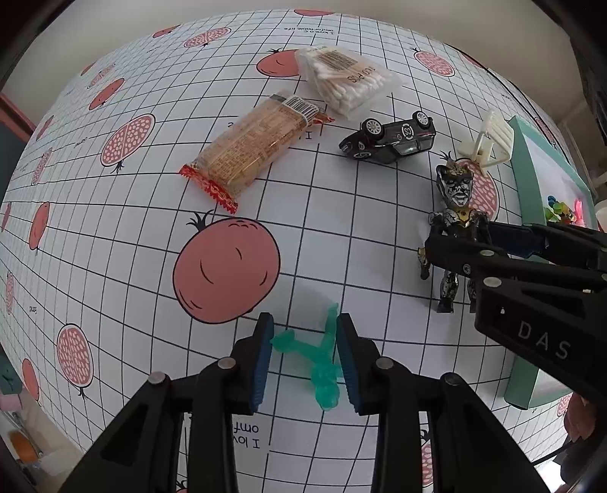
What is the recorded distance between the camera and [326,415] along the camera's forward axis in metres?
0.116

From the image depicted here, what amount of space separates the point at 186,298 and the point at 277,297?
6.0 cm

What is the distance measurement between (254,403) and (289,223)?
10.6 centimetres

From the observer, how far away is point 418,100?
0.548ft

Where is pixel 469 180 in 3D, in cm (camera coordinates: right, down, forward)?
(11.4, -5.1, 12.1)

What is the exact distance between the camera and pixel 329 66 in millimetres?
144

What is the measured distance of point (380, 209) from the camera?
143 millimetres

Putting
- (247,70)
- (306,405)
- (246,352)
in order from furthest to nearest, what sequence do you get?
(247,70)
(306,405)
(246,352)

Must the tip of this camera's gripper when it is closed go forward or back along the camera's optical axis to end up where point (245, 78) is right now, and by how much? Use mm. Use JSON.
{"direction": "forward", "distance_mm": 43}

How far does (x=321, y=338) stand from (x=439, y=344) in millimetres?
78

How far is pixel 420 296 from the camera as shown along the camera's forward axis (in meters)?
0.129

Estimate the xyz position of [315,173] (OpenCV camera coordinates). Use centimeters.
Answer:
(1.0, -5.6, 15.1)

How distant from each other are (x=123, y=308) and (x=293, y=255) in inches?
5.47

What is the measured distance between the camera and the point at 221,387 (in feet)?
0.202

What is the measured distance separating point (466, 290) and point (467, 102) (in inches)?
8.94

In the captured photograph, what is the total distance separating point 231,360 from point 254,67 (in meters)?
0.256

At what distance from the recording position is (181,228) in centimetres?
14.7

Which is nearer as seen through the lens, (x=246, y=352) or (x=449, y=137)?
(x=246, y=352)

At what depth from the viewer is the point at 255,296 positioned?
0.441 feet

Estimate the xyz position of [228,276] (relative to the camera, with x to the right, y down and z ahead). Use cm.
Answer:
(-4.4, 1.2, 13.8)

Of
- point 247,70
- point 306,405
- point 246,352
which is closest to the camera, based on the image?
point 246,352

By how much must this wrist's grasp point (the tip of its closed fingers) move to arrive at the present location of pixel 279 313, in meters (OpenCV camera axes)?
(-0.012, -0.002, 0.001)

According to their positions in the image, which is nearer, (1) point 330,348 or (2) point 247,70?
(1) point 330,348

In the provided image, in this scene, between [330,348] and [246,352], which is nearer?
[246,352]

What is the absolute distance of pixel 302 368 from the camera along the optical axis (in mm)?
123

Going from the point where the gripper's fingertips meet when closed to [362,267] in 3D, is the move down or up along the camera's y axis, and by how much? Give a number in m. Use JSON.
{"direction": "up", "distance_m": 0.029}

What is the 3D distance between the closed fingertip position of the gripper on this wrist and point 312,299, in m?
0.012
